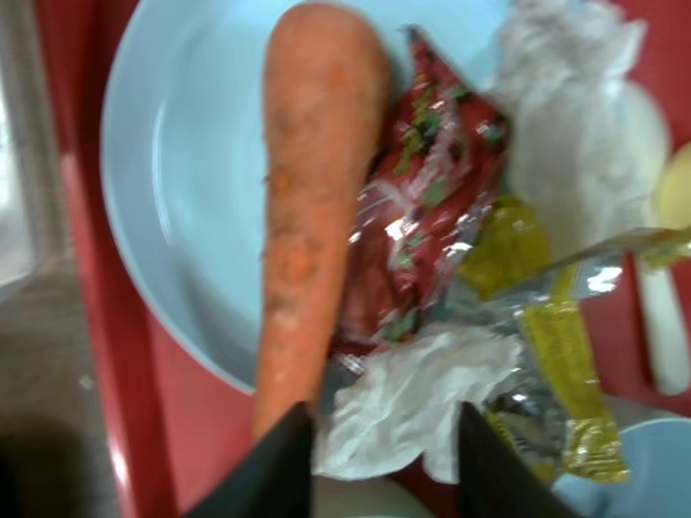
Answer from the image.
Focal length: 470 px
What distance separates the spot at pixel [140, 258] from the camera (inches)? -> 6.2 inches
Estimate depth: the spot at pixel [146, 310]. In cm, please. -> 17.9 centimetres
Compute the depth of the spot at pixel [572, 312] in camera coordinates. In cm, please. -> 17.3 centimetres
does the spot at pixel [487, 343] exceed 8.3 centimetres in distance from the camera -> yes
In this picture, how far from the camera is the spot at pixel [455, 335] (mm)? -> 159 millimetres
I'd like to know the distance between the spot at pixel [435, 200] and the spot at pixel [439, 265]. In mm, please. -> 23 millimetres
